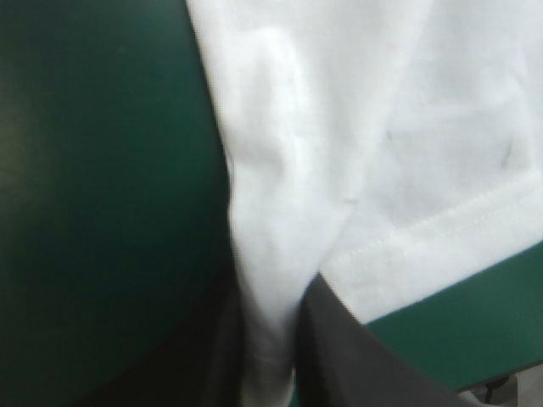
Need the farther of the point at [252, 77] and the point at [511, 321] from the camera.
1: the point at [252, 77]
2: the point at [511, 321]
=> 2
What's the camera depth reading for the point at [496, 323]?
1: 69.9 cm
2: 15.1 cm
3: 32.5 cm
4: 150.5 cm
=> 2
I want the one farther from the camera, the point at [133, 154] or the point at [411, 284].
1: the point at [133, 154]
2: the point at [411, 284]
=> 2
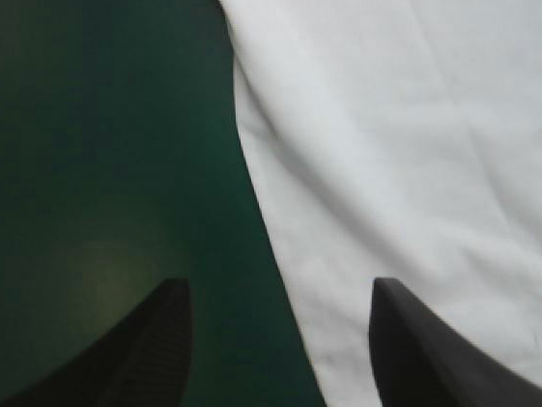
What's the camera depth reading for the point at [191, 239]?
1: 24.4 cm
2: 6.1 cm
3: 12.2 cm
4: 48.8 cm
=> 1
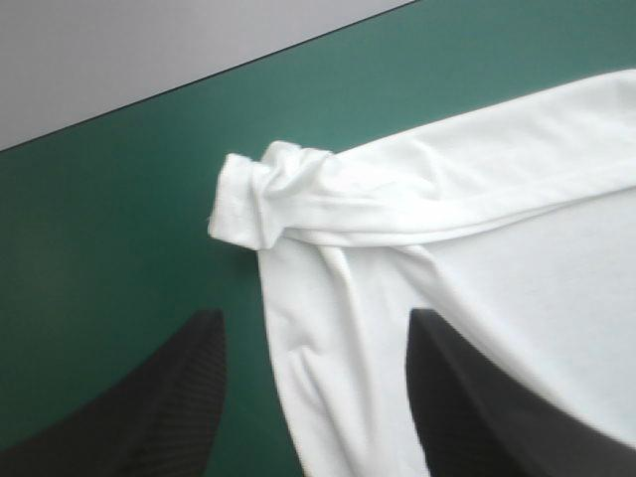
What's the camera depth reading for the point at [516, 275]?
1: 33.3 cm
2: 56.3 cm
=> 1
